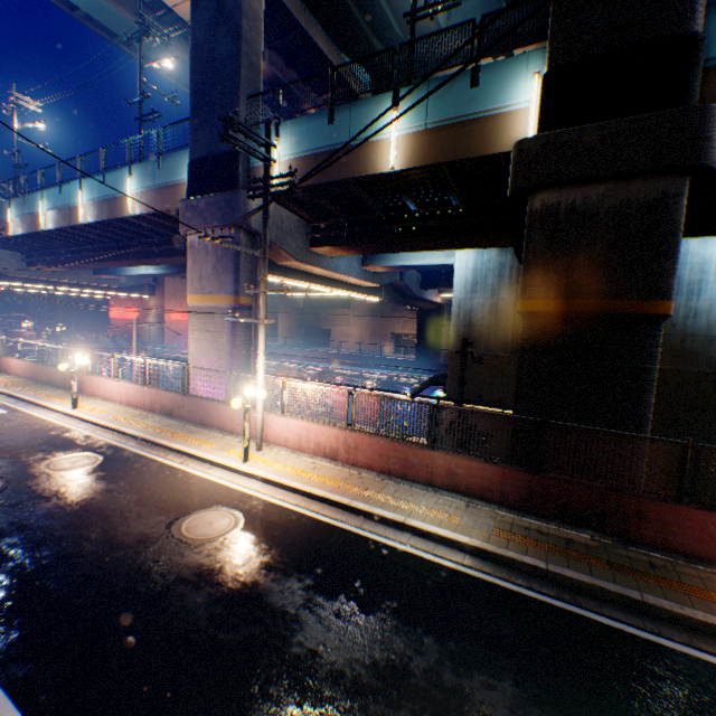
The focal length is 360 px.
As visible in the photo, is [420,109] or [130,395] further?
[130,395]

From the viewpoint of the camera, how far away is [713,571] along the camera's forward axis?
6613 mm

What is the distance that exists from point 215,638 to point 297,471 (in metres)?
5.13

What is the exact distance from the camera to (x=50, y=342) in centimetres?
3894

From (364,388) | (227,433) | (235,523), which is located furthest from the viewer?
(364,388)

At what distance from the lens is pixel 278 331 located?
7275 cm

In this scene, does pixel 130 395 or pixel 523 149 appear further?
pixel 130 395

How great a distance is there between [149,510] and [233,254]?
1017cm

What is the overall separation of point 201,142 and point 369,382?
2503 cm

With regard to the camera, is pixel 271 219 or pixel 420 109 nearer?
pixel 420 109

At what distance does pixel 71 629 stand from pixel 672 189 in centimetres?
1371

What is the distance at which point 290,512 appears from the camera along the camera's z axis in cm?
823

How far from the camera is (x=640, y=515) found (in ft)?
24.0

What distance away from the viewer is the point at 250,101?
1468cm

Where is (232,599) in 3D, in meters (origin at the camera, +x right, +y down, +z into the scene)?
(-1.97, 3.78, 5.62)

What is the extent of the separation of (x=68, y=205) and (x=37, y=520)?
73.9ft

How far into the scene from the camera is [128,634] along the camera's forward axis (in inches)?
193

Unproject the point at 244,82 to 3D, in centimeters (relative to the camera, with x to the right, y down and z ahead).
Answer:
(-455, -1106, 1435)

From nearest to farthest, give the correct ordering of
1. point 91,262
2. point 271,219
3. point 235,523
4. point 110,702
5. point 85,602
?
point 110,702 → point 85,602 → point 235,523 → point 271,219 → point 91,262

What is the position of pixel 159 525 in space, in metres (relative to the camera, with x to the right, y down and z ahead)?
(-4.15, 3.50, 7.48)

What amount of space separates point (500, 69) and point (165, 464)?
14.9 metres

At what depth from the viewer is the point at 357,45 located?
80.3 ft

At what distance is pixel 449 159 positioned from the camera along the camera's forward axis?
11047mm
